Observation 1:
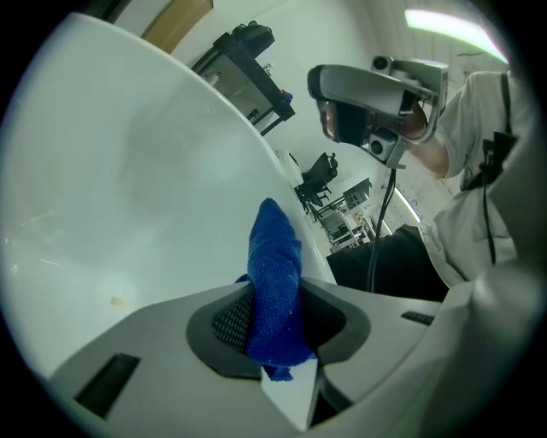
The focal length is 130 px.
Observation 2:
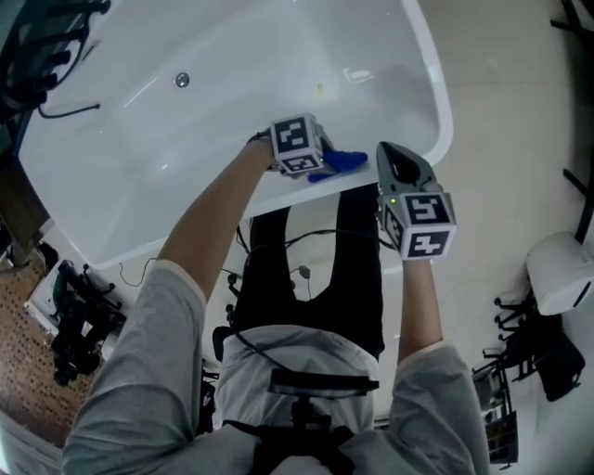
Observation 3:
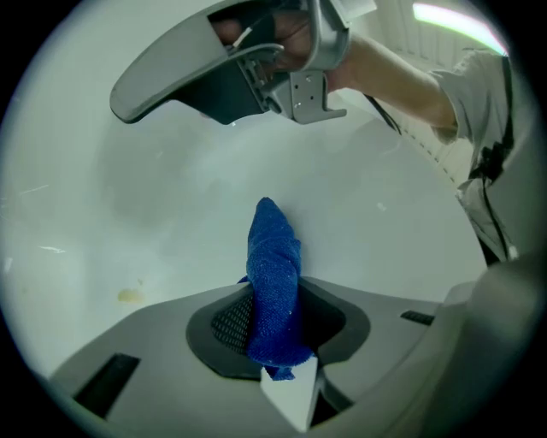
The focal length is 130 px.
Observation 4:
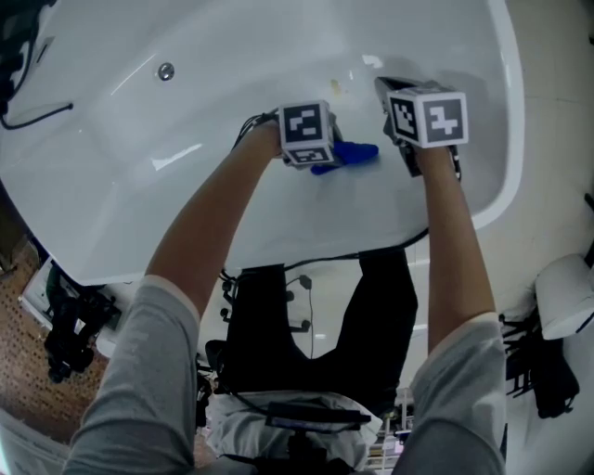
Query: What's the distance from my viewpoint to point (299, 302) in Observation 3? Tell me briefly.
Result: Somewhere near 3.5 inches.
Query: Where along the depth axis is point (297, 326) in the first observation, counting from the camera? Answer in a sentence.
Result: It's about 3.0 inches away.
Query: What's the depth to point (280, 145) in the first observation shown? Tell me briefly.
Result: About 71.0 inches from the camera.
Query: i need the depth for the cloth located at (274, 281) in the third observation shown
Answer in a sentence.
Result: That's 3.3 inches.
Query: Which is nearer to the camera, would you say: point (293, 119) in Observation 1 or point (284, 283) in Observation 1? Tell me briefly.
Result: Point (284, 283) in Observation 1.
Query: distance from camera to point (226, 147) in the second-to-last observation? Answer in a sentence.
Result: I'd estimate 7.1 inches.
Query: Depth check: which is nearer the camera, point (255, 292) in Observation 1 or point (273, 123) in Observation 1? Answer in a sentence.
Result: Point (255, 292) in Observation 1 is the nearer one.
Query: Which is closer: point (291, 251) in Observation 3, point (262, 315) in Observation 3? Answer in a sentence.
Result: That's point (262, 315) in Observation 3.
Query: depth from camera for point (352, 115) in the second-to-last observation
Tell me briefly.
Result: About 5.6 inches from the camera.
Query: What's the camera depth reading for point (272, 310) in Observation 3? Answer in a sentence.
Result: That's 3.0 inches.
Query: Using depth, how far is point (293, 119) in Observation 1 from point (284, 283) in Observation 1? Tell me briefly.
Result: Somewhere around 79.3 inches.
